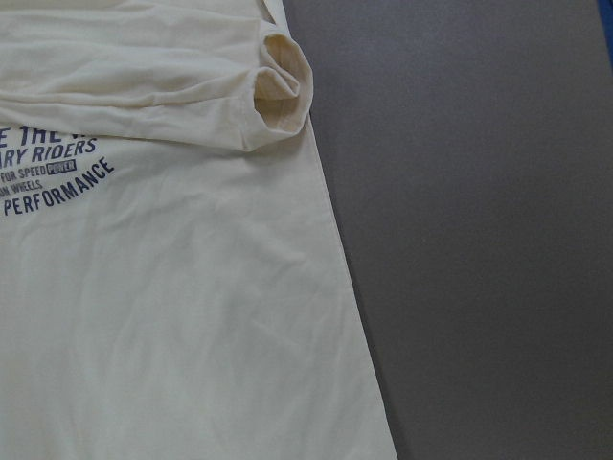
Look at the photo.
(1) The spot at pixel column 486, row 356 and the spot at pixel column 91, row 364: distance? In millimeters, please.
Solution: I get 228 mm.
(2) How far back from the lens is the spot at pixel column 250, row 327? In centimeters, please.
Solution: The depth is 25.9 cm.
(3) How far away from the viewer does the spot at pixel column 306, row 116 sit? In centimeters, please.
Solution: Depth: 27.4 cm.
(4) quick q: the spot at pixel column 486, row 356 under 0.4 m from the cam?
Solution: Yes.
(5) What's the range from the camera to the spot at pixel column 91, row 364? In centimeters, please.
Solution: It's 26.4 cm away.
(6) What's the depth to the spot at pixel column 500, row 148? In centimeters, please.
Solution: It's roughly 25.9 cm from the lens.
